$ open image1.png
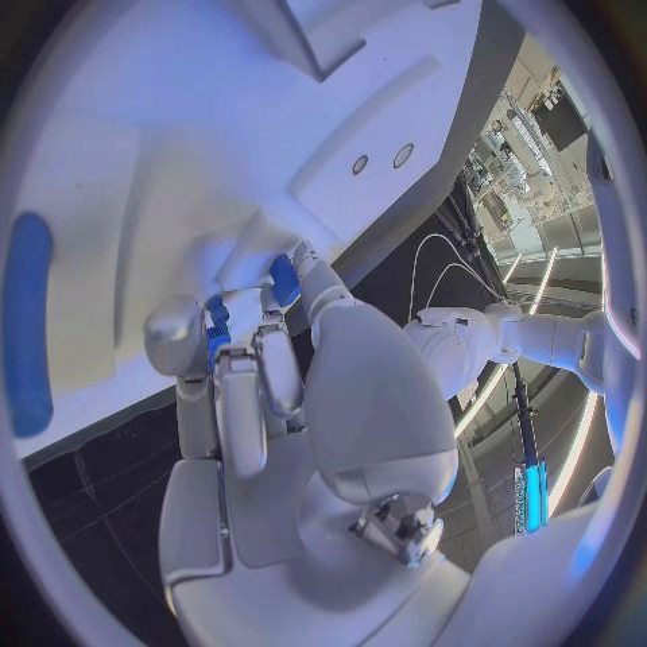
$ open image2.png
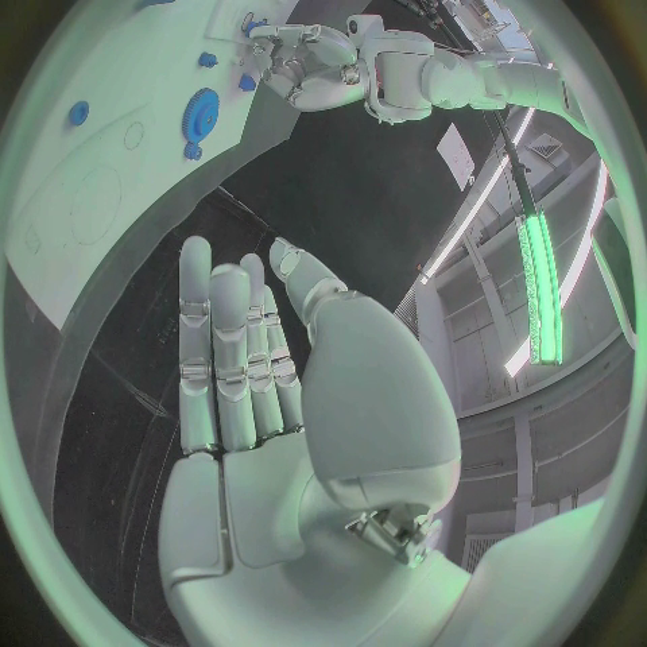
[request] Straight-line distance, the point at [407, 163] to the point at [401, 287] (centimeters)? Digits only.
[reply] 62.4
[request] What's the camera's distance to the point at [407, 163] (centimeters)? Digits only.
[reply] 79.2
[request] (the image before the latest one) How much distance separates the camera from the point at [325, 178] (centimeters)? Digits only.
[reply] 9.2
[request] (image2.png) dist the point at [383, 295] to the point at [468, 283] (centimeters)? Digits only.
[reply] 220.0
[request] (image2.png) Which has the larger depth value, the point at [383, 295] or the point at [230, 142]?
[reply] point at [383, 295]
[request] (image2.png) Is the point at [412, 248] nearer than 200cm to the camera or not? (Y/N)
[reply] Y.
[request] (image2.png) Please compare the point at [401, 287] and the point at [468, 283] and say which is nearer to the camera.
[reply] point at [401, 287]
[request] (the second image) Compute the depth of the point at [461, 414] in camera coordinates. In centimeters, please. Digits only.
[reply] 146.4
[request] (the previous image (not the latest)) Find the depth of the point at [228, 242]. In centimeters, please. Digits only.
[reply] 9.1
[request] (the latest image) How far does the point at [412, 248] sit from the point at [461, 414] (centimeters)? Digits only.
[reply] 154.6
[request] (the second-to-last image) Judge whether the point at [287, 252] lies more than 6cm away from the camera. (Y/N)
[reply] Y.
